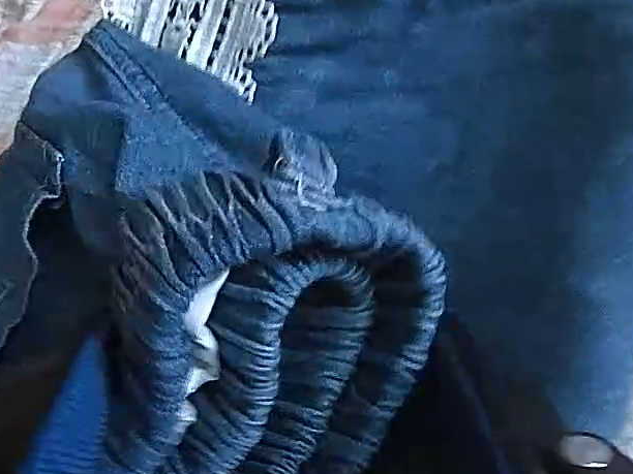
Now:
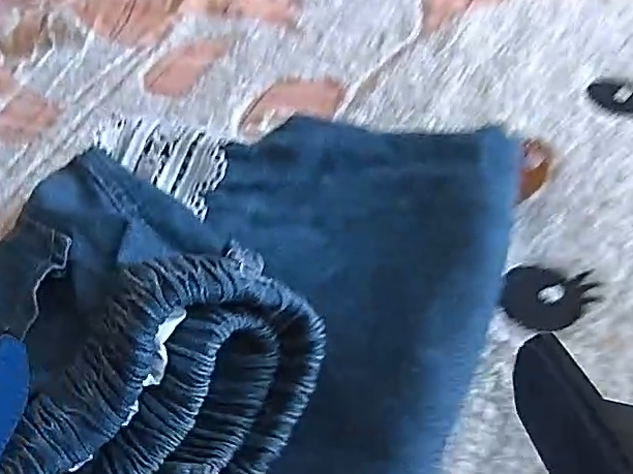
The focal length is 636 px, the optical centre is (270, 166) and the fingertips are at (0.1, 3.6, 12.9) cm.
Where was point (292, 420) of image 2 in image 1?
[389, 413]
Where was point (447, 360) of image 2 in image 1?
[616, 285]
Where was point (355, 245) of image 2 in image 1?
[469, 116]
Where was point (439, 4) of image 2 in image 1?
out of view
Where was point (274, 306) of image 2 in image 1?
[363, 245]
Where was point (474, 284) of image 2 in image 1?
out of view
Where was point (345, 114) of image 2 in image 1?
out of view
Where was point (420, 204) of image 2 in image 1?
[555, 50]
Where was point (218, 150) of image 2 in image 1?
[265, 2]
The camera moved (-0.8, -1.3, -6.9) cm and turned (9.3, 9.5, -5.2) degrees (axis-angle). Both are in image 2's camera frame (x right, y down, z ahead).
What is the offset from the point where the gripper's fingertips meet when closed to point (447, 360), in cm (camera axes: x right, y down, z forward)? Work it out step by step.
Match in image 1: (616, 285)
Lens distortion: noticeable, but triangulation still works here
Without the rotation = (616, 285) rotated by (-9.3, -9.5, 5.2) degrees = (486, 409)
Parallax in y = 409 - 360 = 49 px
Pixels from centre = 409 - 166 = 243 px
Depth = (focal length × move down - pixels from centre × move ahead) / parallax = (636 × (-1.3) - 243 × (-6.9)) / 49 = (-826.8 - (-1676.7)) / 49 = 849.9 / 49 = 17.3 cm
Right of the camera ≈ 5.1 cm
Down from the camera ≈ 5.7 cm
From the fingertips = (right, down, depth) - fingertips = (5.1, 5.7, 17.3) - (0.1, 3.6, 12.9) = (5.0, 2.1, 4.4) cm
Would closing now pinch that exact spot? no
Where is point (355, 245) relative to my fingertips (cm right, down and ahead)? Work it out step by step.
Match in image 1: (469, 116)
Lens distortion: too large to triangulate
Depth by eye ≈ 21.4 cm
Right of the camera = (x - centre x) × depth / focal length = (355 - 270) × 21.4 / 636 = 2.9 cm
Down from the camera = (y - centre y) × depth / focal length = (245 - 166) × 21.4 / 636 = 2.7 cm
From the fingertips = (right, down, depth) - fingertips = (2.9, 2.7, 21.4) - (0.1, 3.6, 12.9) = (2.8, -0.9, 8.5) cm
Would closing now pinch that exact spot? no
